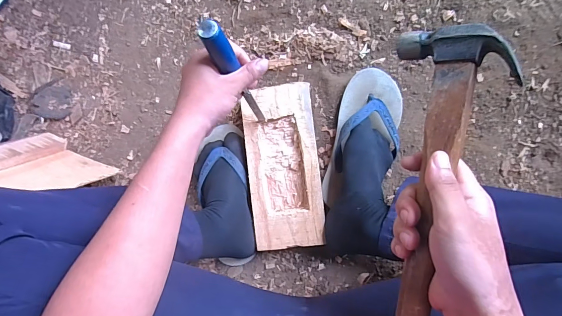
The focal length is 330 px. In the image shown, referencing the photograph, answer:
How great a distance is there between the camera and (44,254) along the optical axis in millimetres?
289

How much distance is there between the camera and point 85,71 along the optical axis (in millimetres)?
609

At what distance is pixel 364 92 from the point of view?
0.553 m

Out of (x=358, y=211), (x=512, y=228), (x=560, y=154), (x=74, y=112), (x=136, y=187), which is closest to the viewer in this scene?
(x=136, y=187)

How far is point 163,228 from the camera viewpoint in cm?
29.5

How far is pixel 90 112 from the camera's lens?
60.7cm

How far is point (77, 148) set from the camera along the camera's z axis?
62.0cm

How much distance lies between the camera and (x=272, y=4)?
0.585 m

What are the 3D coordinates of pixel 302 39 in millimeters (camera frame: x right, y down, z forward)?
(37, -209, 575)

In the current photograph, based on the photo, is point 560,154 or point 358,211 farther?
point 560,154

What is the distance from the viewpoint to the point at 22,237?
0.285 m

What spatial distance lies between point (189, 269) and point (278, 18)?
44.2cm

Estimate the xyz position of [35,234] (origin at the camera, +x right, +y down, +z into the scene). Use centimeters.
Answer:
(-22.7, 7.1, 30.3)

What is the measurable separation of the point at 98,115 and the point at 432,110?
1.902ft

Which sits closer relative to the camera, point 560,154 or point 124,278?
point 124,278

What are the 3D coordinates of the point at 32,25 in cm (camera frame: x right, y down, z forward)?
(-47.0, -25.1, 61.8)

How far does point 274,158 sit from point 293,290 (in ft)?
0.744

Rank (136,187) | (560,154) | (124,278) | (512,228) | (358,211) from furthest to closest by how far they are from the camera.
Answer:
(560,154)
(358,211)
(512,228)
(136,187)
(124,278)

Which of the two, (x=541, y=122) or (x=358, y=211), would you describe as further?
(x=541, y=122)

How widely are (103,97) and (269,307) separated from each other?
0.489 m

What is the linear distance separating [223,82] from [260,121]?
189mm

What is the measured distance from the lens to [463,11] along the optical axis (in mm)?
547

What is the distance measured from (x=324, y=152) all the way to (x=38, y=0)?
23.77 inches
